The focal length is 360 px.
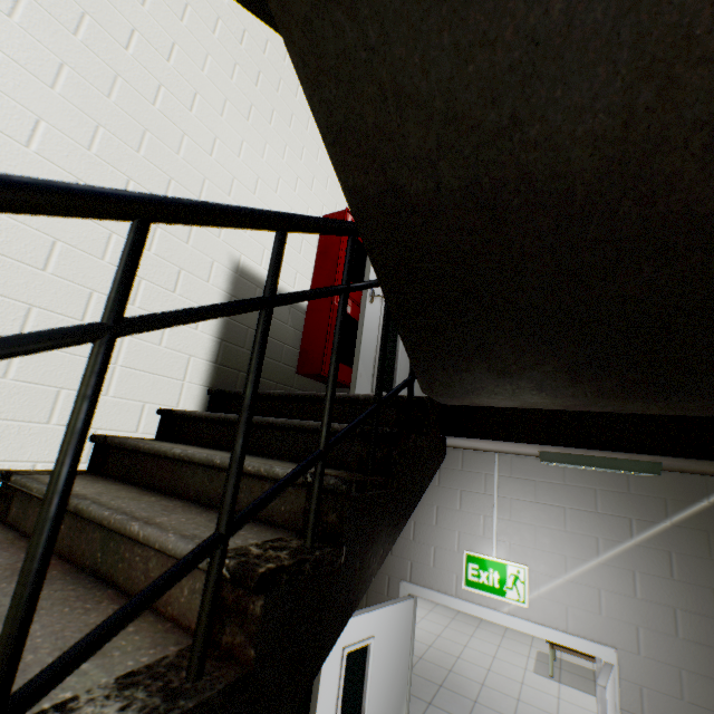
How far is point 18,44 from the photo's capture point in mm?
1564

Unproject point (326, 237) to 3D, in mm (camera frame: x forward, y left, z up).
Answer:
(3387, 291, 1138)

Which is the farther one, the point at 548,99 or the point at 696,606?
the point at 696,606

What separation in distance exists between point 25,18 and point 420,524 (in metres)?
3.99

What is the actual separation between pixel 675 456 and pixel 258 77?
3534 millimetres

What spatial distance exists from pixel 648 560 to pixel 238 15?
15.9 feet

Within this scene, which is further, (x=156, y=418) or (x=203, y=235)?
(x=203, y=235)

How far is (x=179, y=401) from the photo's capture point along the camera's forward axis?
2.17 meters

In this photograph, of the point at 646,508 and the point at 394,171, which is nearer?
the point at 394,171

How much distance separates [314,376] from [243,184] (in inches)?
63.0

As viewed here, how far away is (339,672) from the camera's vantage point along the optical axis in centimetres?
242

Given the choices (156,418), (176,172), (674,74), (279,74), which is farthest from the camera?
(279,74)

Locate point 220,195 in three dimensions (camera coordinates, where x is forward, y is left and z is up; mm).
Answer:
(2465, 944, 1113)

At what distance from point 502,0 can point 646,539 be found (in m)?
3.13

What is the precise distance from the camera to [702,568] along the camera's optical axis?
2281 mm

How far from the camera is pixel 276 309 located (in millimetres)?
2914

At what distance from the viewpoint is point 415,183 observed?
36.5 inches

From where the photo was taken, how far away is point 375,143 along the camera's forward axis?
2.93 ft

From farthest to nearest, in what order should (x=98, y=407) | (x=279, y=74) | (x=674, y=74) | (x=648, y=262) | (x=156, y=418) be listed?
(x=279, y=74) → (x=156, y=418) → (x=98, y=407) → (x=648, y=262) → (x=674, y=74)

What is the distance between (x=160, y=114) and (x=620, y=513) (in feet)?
13.1

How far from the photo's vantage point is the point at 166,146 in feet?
7.02

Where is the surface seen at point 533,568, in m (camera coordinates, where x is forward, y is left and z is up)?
(2.71, -1.34, -1.61)

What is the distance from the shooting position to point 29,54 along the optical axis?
1597mm
